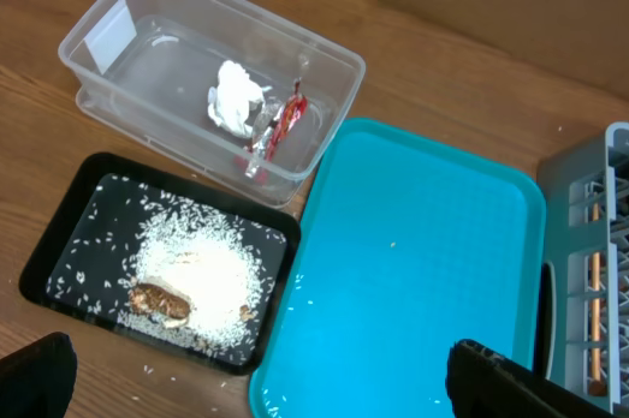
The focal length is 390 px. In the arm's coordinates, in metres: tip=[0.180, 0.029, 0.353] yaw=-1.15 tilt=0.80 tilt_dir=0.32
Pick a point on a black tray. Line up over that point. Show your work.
Black tray: at (106, 168)
Going straight down, the gripper lands at: (225, 355)
Error right in the picture ≈ -0.157 m
Error up in the picture ≈ 0.216 m
Picture right, in the arm's axes = (cos(yaw), sin(yaw)) = (cos(-1.15), sin(-1.15)) = (0.408, -0.913)
Picture up, in the arm's axes = (-sin(yaw), cos(yaw)) = (0.913, 0.408)
Move = error right * picture right + error up * picture up = -0.157 * (0.408, -0.913) + 0.216 * (0.913, 0.408) = (0.133, 0.231) m
Target = tip + move = (0.180, 0.029) + (0.133, 0.231) = (0.313, 0.260) m
Distance to move = sqrt(0.133^2 + 0.231^2) = 0.267 m
Lined up before moving (within 0.02 m)? 0.267 >= 0.02, so no
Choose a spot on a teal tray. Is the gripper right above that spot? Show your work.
Teal tray: at (415, 272)
Going straight down, the gripper lands at: (225, 355)
Error right in the picture ≈ 0.228 m
Error up in the picture ≈ 0.098 m
Picture right, in the arm's axes = (cos(yaw), sin(yaw)) = (cos(-1.15), sin(-1.15)) = (0.408, -0.913)
Picture up, in the arm's axes = (-sin(yaw), cos(yaw)) = (0.913, 0.408)
Move = error right * picture right + error up * picture up = 0.228 * (0.408, -0.913) + 0.098 * (0.913, 0.408) = (0.182, -0.168) m
Target = tip + move = (0.180, 0.029) + (0.182, -0.168) = (0.362, -0.139) m
Distance to move = sqrt(0.182^2 + (-0.168)^2) = 0.248 m
Lined up (within 0.02 m)? 0.248 >= 0.02, so no
